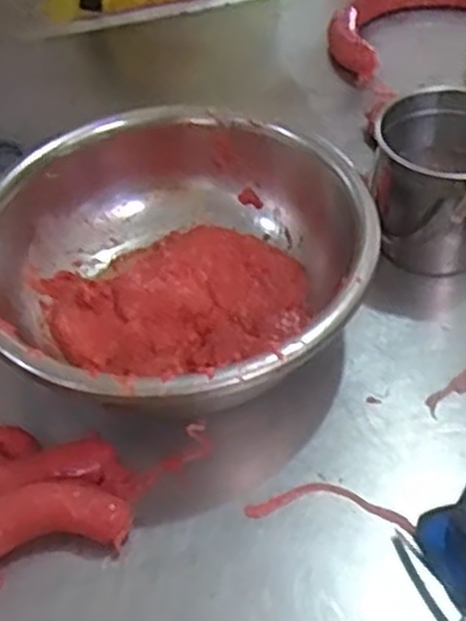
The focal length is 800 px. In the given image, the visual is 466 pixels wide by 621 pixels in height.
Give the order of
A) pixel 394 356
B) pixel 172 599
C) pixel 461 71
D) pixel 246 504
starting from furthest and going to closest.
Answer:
pixel 461 71 → pixel 394 356 → pixel 246 504 → pixel 172 599

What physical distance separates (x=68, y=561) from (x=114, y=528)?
41 millimetres

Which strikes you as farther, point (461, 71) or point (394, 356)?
point (461, 71)

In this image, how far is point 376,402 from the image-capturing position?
2.274 feet

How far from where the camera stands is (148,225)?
0.839 m

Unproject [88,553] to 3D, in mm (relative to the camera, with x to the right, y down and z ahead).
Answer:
(-108, 182, 599)

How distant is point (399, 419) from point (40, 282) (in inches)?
13.96

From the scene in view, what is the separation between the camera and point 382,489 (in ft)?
2.102

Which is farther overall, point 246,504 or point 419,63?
point 419,63

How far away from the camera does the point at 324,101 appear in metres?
1.019

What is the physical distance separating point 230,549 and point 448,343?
289 mm

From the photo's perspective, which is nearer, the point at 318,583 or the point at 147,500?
the point at 318,583

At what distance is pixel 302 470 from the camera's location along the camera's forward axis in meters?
0.651

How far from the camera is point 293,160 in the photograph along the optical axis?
2.340ft

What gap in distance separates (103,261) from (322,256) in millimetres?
227

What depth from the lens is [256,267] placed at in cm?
75.6

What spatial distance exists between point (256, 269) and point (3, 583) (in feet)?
1.143

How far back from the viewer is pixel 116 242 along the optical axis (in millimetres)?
830

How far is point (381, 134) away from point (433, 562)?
14.93 inches

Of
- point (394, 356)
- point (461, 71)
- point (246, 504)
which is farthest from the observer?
point (461, 71)

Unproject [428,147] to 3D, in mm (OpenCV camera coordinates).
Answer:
(184, -153, 761)

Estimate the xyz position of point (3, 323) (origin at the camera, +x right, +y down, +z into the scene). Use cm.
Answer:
(-17.5, 1.0, 61.2)

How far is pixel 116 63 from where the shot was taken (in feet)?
3.745
